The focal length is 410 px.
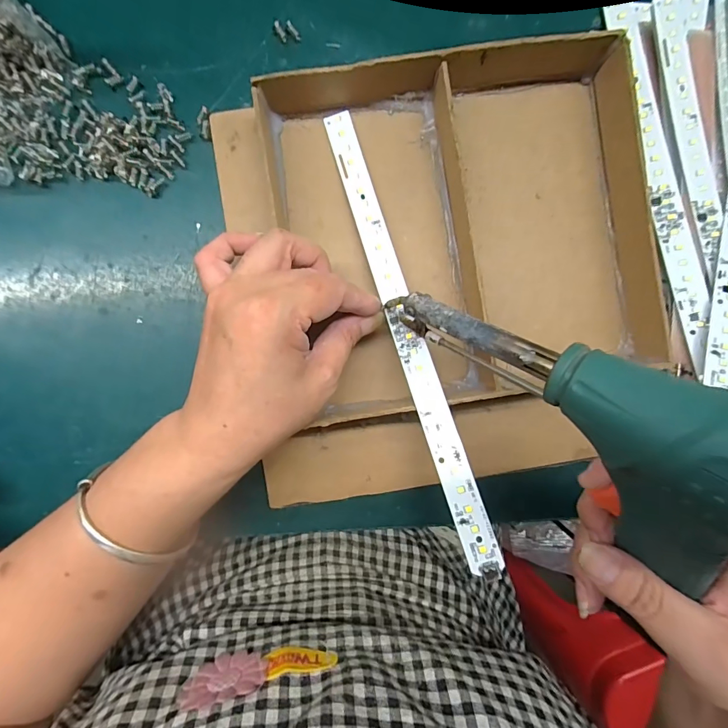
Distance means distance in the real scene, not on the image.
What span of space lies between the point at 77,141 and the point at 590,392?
1.061ft

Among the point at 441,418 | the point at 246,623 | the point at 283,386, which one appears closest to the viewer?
the point at 283,386

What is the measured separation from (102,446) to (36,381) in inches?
2.31

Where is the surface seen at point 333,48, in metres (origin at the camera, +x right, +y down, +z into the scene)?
(-0.020, -0.208, 0.268)

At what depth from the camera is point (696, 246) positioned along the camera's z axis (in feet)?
0.812

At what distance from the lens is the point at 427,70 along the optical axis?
0.247 m

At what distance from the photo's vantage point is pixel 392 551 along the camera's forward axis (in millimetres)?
312

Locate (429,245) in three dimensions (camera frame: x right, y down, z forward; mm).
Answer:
(43, -78, 266)

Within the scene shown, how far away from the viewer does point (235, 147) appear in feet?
0.867

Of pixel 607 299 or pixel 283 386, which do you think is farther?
pixel 607 299

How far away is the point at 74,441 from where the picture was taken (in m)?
0.258

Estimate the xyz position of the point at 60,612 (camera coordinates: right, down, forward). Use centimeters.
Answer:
(-14.9, 12.2, 20.0)

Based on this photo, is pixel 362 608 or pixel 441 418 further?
pixel 362 608

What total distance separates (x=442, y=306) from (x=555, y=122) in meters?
0.170

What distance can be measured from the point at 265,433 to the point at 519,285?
0.619 ft

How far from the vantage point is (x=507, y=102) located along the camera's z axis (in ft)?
0.877

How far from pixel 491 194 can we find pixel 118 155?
239 mm

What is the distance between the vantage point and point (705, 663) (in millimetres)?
151

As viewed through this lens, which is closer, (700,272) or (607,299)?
(700,272)

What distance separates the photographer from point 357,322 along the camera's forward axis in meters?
0.233

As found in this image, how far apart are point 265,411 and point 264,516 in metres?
0.106

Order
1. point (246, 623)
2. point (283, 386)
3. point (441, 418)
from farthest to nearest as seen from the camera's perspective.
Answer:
point (246, 623)
point (441, 418)
point (283, 386)

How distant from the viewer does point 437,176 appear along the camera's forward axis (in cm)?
26.6
